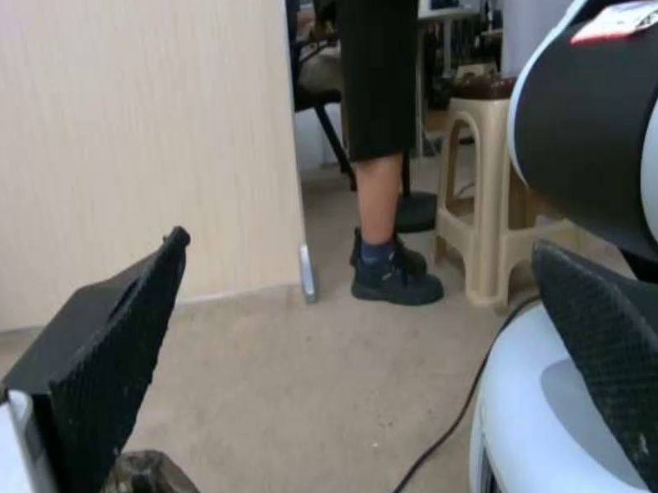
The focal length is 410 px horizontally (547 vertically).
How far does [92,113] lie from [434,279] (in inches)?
41.33

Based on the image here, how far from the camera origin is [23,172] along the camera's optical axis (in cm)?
117.8

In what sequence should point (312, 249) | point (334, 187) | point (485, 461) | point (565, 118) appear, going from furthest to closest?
point (334, 187) → point (312, 249) → point (485, 461) → point (565, 118)

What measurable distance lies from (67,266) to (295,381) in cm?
81.4

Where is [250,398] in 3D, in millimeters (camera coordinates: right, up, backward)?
(-174, -254, -901)

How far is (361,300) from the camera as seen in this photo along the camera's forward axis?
47.56 inches

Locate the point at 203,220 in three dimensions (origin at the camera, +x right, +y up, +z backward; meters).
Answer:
(-0.388, 0.059, -1.259)

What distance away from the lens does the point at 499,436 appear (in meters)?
0.465

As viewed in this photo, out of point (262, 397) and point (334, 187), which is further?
point (334, 187)

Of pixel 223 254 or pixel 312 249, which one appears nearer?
pixel 223 254

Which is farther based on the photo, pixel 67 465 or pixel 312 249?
pixel 312 249

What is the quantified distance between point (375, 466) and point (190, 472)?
34.2 centimetres

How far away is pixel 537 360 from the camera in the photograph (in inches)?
19.58

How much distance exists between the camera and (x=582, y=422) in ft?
1.338

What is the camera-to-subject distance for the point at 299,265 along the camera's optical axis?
131.9 centimetres

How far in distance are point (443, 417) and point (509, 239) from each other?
463mm

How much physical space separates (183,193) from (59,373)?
4.051ft

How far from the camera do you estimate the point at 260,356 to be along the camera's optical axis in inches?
40.35

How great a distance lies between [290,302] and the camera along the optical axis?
1252mm

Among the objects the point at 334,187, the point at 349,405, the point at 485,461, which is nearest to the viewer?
the point at 485,461

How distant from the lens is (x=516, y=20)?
150.6 centimetres

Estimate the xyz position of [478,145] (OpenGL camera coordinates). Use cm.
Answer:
(39.2, 19.8, -106.6)

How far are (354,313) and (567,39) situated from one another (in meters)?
0.858
